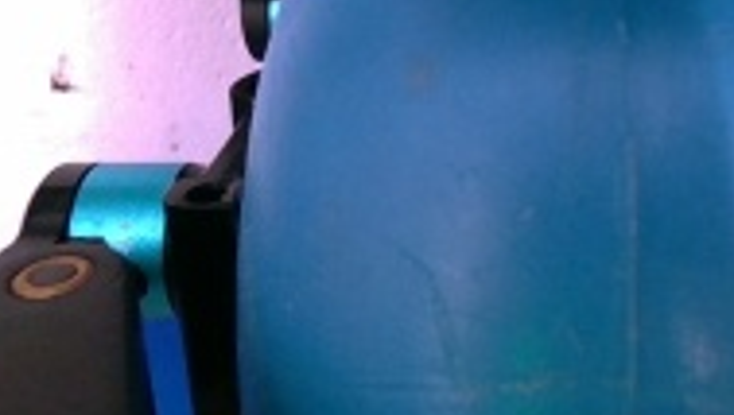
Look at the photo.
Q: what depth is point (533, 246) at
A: approximately 2.5 inches
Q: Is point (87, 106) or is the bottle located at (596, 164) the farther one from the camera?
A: point (87, 106)
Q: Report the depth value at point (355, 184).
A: approximately 2.7 inches
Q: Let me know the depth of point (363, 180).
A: approximately 2.6 inches
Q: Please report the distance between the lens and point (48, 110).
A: approximately 11.9 inches
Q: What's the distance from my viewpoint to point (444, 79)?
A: approximately 2.6 inches
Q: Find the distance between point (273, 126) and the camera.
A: approximately 2.9 inches
